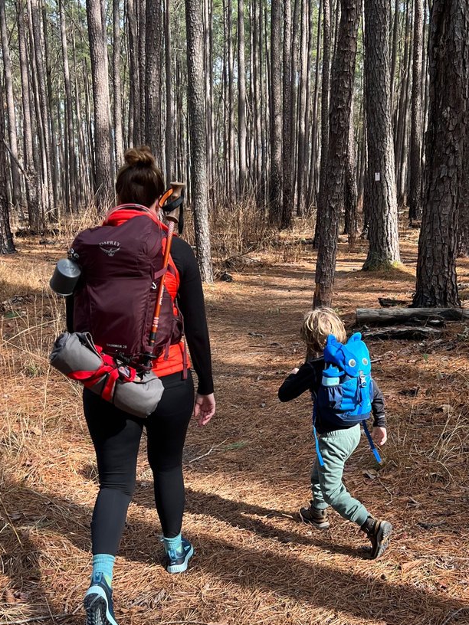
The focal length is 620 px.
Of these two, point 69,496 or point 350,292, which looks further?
point 350,292

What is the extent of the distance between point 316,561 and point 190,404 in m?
1.13

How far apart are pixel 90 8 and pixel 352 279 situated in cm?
935

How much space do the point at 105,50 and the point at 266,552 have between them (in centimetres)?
1467

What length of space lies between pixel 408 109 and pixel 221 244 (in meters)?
20.3

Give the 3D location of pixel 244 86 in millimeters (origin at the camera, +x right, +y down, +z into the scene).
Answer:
(429, -8881, 26048)

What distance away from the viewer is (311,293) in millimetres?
10224

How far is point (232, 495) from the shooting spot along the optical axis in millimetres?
3925

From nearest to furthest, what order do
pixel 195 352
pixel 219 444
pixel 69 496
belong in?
pixel 195 352 → pixel 69 496 → pixel 219 444

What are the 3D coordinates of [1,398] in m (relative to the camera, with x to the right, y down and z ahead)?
(-1.99, 0.75, 5.37)

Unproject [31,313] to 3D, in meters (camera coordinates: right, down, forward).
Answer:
(-2.47, 0.04, 7.78)

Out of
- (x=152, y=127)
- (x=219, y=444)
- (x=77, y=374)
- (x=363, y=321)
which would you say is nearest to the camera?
(x=77, y=374)

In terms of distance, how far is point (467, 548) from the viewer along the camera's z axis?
301 centimetres

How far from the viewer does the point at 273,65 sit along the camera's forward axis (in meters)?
17.2

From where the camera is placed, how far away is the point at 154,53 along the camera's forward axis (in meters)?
11.9

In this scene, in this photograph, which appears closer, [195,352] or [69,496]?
[195,352]

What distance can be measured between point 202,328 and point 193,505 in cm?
152

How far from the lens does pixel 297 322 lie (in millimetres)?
8378

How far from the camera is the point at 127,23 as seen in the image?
973 inches

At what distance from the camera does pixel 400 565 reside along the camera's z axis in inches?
116

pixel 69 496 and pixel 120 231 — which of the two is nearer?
pixel 120 231

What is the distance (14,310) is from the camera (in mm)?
7934

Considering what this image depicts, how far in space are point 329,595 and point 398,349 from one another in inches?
143
